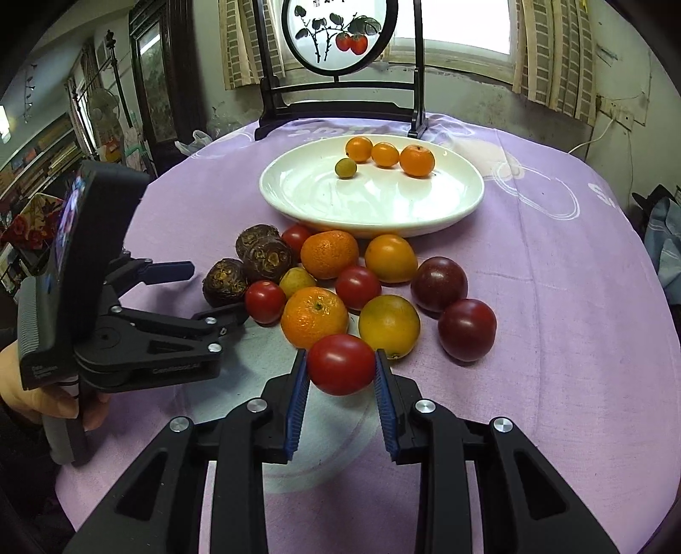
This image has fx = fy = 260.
Between pixel <512, 362> and the red tomato located at <341, 363>, the one more in the foreground is the red tomato located at <341, 363>.
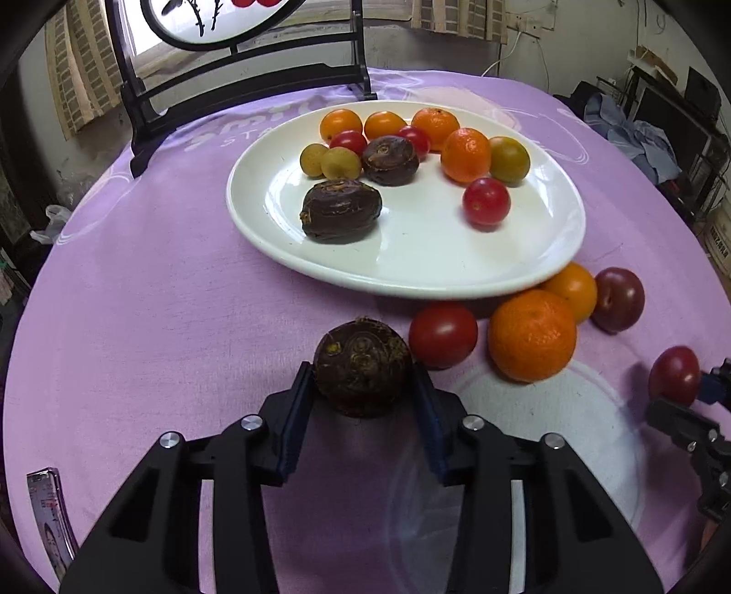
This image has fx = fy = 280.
Between the red tomato located at <441, 335> and the white plate located at <410, 268>, the one more in the foreground is the red tomato.
